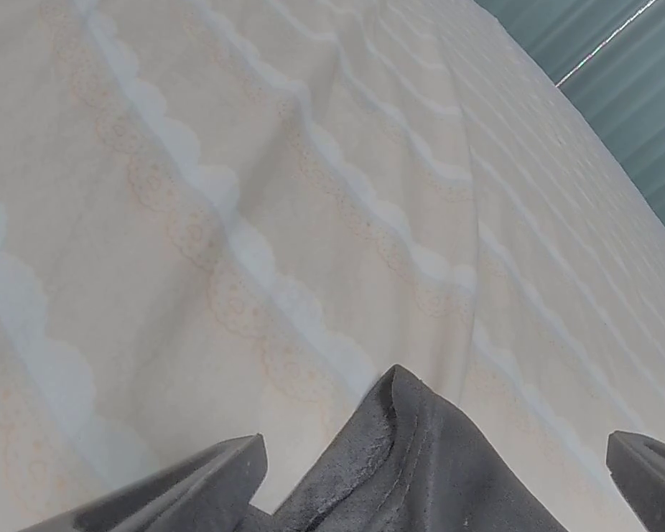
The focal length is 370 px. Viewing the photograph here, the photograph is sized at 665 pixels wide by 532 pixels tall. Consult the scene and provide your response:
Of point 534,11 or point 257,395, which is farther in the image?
point 534,11

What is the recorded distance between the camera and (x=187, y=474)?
7.7cm

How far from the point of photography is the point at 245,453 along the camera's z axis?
0.301 feet

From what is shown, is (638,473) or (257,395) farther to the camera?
(257,395)

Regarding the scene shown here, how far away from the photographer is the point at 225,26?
20.7 centimetres

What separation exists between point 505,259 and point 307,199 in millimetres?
143

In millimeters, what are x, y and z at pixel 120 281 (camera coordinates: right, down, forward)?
(-65, 5, 111)

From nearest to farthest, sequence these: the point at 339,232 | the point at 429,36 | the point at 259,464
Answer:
1. the point at 259,464
2. the point at 339,232
3. the point at 429,36

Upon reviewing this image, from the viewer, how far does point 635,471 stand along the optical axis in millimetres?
60

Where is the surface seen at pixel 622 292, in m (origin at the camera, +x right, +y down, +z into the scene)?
(0.315, 0.032, 0.328)

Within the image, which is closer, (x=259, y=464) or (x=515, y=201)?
(x=259, y=464)

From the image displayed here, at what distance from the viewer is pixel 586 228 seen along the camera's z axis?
0.36 meters

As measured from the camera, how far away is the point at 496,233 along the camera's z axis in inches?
9.48

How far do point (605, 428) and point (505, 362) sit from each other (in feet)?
0.35

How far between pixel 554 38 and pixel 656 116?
51.2cm

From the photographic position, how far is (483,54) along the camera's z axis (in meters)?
0.55

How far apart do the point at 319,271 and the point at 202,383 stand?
6.4 centimetres

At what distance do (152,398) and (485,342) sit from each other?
15.1cm

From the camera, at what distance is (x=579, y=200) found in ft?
1.32

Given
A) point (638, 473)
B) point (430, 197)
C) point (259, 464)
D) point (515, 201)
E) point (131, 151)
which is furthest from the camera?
point (515, 201)

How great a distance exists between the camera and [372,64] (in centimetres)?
28.1

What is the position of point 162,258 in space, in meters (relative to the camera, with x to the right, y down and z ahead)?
(-0.056, -0.002, 0.121)

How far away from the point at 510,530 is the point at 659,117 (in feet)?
5.21
